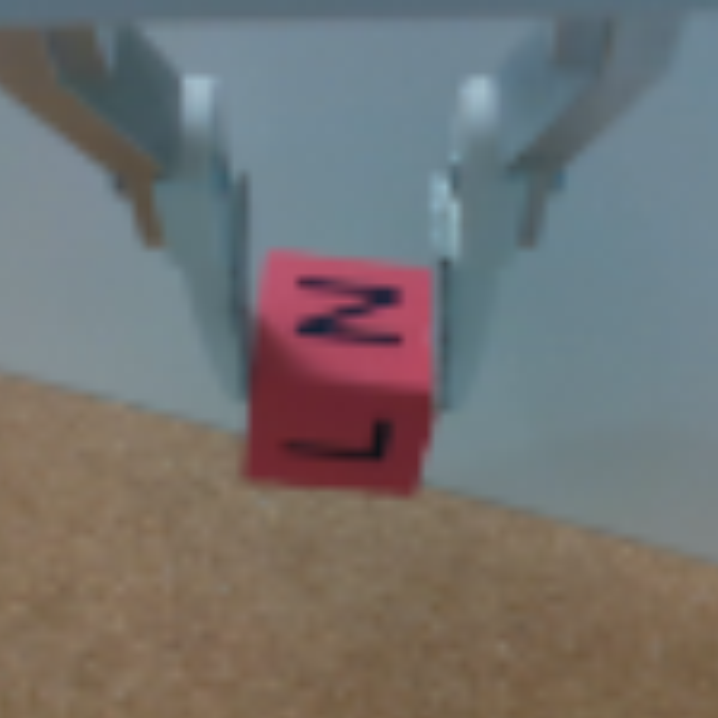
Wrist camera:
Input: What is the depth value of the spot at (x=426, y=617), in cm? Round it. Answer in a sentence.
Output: In camera coordinates, the spot at (x=426, y=617) has a depth of 39 centimetres.
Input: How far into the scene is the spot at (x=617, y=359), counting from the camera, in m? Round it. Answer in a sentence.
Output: Looking through the camera, the spot at (x=617, y=359) is about 0.43 metres away.
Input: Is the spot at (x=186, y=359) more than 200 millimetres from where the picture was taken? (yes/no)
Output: Yes.
